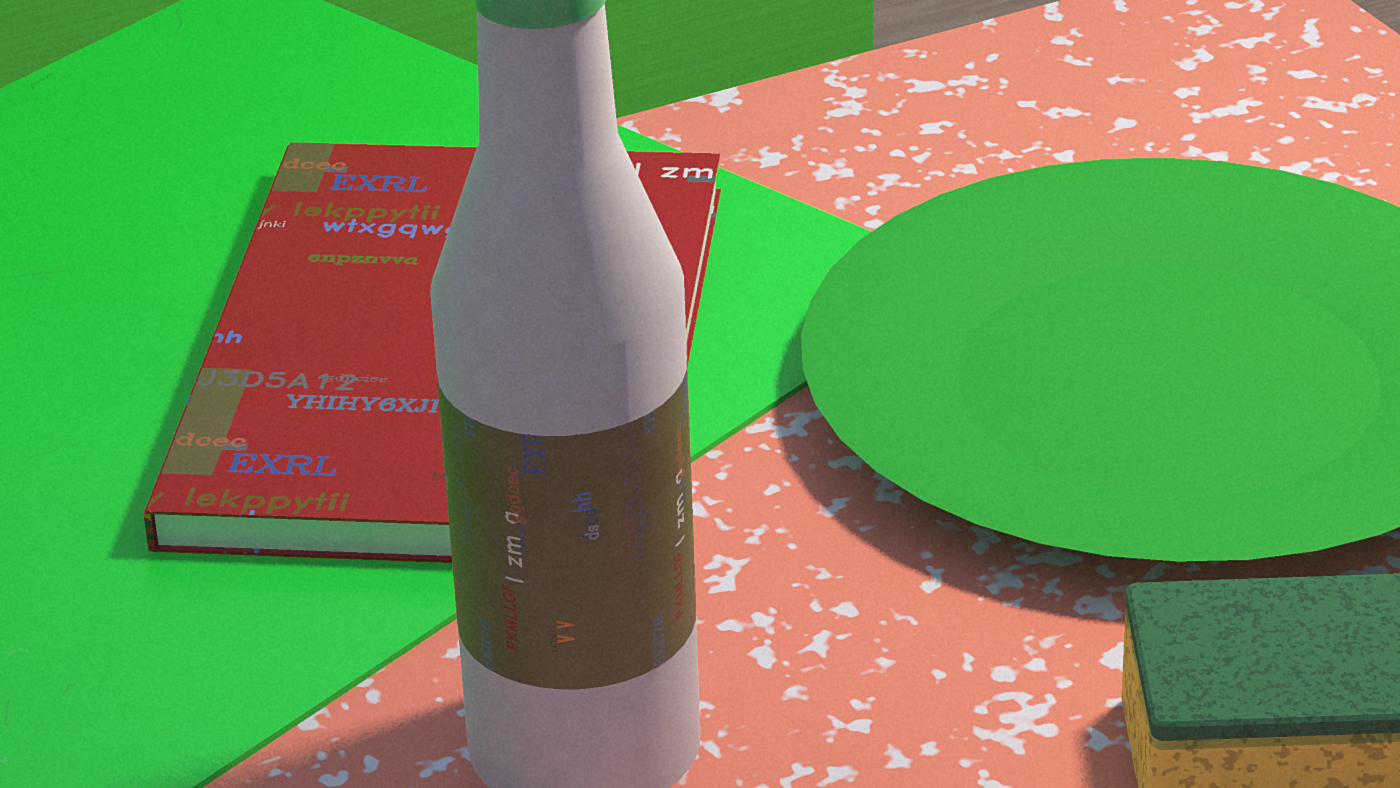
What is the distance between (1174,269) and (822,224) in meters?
0.113

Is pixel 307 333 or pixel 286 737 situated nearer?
pixel 286 737

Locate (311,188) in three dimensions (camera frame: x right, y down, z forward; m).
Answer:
(-0.122, -0.064, 1.146)

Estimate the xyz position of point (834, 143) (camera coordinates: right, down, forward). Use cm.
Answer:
(4.4, -8.2, 119.3)

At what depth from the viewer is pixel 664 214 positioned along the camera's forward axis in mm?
1127

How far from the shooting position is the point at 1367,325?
1078 mm

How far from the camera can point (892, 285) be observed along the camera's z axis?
109.2 cm

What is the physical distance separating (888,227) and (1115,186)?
7.6cm

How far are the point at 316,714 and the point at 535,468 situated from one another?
131 mm

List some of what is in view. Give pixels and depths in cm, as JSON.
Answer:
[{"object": "plate", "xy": [1127, 357], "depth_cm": 107.1}]

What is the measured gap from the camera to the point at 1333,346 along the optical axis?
107.2 cm

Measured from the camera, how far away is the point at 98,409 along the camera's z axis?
3.513 feet

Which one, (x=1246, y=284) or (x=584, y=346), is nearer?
(x=584, y=346)

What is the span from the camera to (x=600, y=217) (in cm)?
83.5

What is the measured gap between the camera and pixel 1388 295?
1084mm

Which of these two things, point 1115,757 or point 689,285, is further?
point 689,285

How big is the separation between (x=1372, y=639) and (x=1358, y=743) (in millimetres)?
32

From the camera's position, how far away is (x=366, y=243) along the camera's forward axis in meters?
1.118
